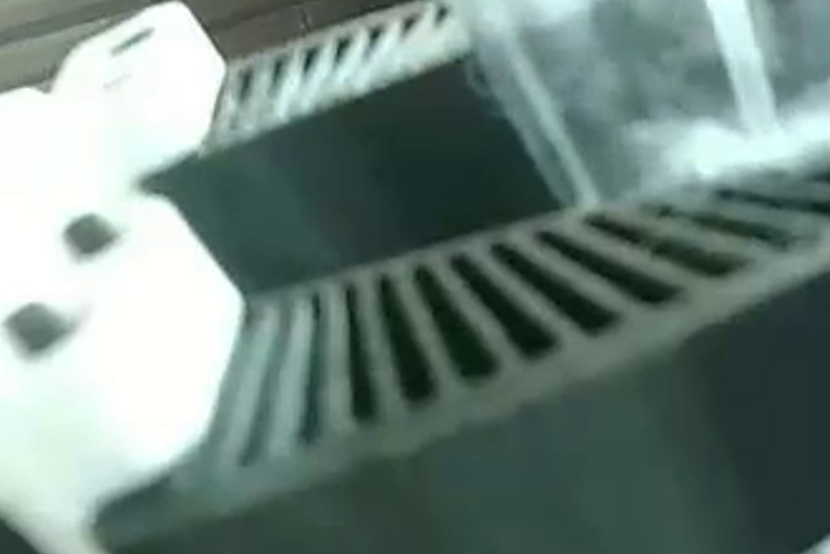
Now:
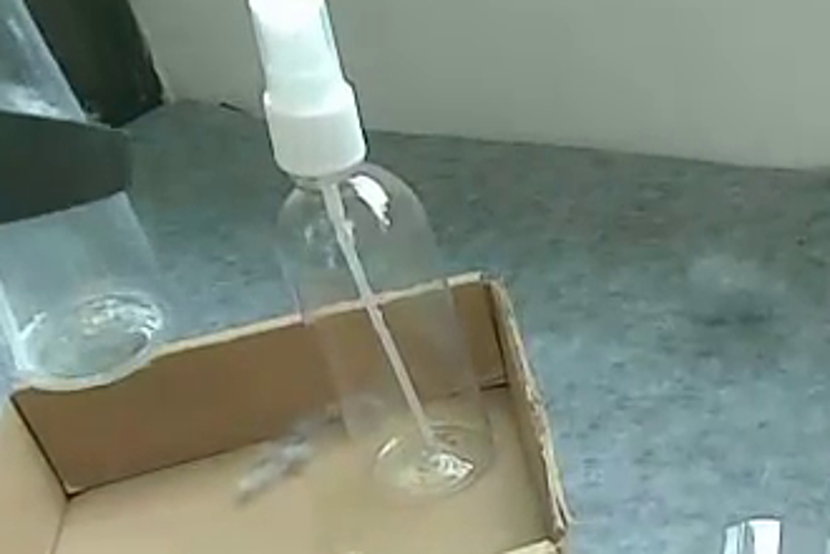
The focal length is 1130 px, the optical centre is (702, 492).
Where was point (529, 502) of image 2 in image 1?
hidden
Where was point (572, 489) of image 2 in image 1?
out of view
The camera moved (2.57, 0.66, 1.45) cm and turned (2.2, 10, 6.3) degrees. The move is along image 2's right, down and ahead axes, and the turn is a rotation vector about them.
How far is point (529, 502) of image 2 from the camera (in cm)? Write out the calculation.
Match in image 1: hidden, so can't triangulate
Depth by eye ≈ 33.5 cm
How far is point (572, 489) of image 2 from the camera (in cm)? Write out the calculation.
Match in image 1: out of view, so can't triangulate
Depth by eye ≈ 34.1 cm
